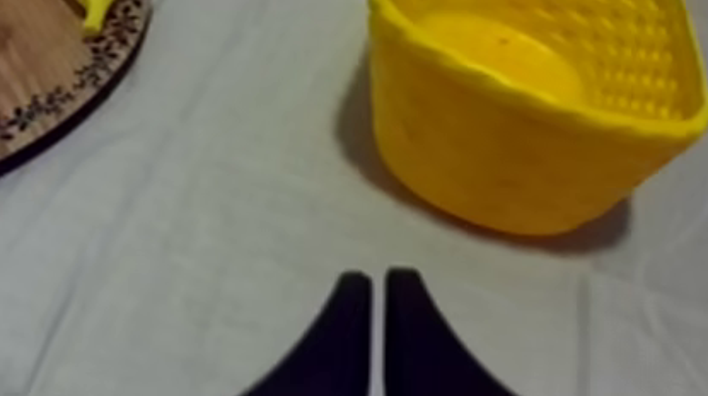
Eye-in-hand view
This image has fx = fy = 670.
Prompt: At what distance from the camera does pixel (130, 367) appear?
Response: 25.5 centimetres

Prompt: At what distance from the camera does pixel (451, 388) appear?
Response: 8.5 centimetres

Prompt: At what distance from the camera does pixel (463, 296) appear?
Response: 31.6 centimetres

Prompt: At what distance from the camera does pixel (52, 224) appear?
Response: 28.6 centimetres

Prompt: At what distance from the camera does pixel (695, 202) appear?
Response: 40.2 centimetres

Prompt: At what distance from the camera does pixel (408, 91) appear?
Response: 29.0 centimetres

